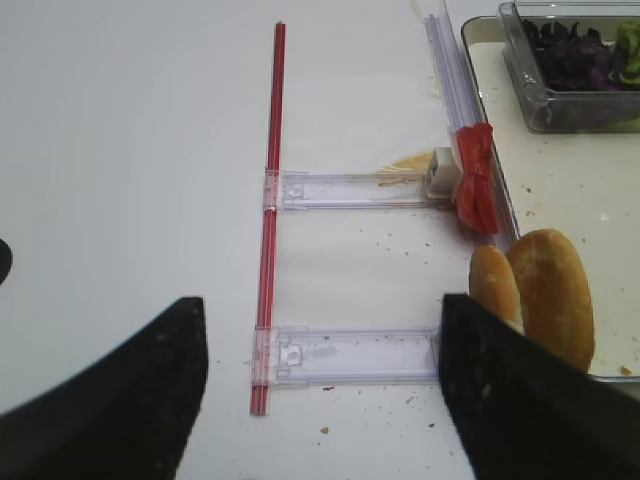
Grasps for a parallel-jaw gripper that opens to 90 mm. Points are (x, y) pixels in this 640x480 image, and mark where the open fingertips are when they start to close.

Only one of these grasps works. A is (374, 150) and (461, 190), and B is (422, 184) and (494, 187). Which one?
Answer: B

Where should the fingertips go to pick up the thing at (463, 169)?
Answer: [[419, 183], [497, 184]]

